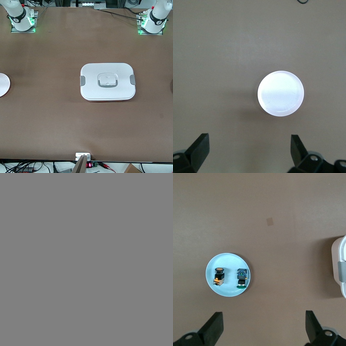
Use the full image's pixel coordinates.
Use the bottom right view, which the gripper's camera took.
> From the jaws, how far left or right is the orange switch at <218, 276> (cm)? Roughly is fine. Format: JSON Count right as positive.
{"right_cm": -21}
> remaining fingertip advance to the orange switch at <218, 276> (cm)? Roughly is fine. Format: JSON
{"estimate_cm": 39}
